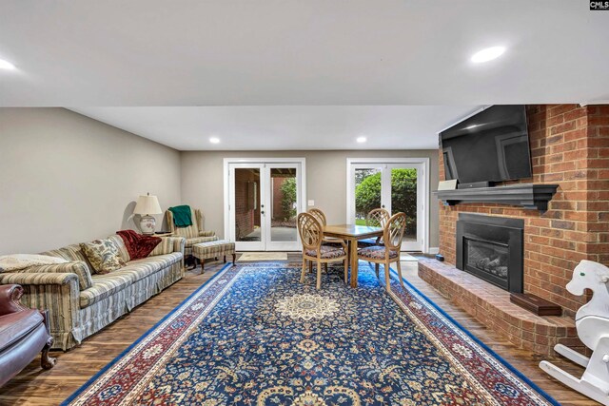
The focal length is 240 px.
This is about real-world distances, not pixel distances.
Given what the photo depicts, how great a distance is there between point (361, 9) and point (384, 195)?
175 inches

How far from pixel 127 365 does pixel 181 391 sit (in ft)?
1.81

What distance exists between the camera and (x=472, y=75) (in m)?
1.62

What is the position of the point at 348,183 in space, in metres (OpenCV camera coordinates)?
(0.95, -0.41, 5.21)

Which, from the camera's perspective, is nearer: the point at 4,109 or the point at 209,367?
the point at 209,367

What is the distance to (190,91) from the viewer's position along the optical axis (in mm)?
1903

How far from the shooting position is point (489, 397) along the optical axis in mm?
1459

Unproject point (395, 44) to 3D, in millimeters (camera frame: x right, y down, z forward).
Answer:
(482, -842, 1285)

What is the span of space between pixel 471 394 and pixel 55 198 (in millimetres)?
4068

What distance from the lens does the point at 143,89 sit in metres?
1.86

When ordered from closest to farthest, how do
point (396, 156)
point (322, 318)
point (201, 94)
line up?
point (201, 94) → point (322, 318) → point (396, 156)

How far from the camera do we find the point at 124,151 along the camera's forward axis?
3637mm

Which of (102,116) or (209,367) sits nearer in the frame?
(209,367)

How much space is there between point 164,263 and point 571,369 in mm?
3967

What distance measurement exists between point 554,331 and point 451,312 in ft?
2.65

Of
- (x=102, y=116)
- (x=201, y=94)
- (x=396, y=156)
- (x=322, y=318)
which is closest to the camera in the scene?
(x=201, y=94)

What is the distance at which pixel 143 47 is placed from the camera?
1317 millimetres

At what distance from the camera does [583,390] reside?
1474 mm

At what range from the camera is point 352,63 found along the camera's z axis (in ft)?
4.83

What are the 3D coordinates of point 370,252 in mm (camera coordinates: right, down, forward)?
(906, 678, 3322)

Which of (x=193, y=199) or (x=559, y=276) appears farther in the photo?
(x=193, y=199)

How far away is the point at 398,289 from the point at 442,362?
54.7 inches

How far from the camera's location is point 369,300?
2812 mm
